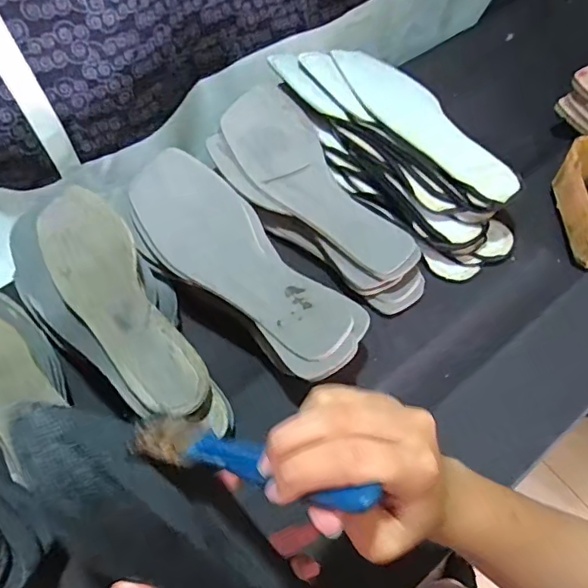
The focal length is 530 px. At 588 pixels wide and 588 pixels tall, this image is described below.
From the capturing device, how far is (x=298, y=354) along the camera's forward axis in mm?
433

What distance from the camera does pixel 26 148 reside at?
64.9cm

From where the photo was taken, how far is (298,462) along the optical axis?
202mm

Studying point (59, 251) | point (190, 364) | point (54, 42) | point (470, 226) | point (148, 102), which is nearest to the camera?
point (190, 364)

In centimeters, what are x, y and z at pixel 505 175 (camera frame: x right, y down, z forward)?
(21.1, -11.4, 52.9)

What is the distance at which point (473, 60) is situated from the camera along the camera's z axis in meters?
0.857

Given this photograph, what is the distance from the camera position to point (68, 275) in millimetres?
475

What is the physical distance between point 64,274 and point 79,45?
29.0 cm

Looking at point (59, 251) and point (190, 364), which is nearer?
point (190, 364)

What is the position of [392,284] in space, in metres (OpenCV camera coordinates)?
(0.099, -0.007, 0.525)

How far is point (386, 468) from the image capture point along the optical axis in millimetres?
199

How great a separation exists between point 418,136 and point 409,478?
45.6cm

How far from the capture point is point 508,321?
1.833 feet

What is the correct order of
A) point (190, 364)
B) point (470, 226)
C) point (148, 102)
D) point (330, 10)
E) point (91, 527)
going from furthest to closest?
1. point (330, 10)
2. point (148, 102)
3. point (470, 226)
4. point (190, 364)
5. point (91, 527)

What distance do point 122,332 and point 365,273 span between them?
227 millimetres

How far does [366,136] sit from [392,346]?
0.227m

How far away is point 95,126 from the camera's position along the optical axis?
69.2cm

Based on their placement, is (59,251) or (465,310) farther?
(465,310)

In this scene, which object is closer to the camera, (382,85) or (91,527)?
(91,527)

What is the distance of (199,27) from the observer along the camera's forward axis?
0.755 metres

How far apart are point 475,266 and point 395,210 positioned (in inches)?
4.07

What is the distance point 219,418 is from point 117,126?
0.443 metres

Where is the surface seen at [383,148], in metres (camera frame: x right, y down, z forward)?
(0.096, -0.147, 0.571)
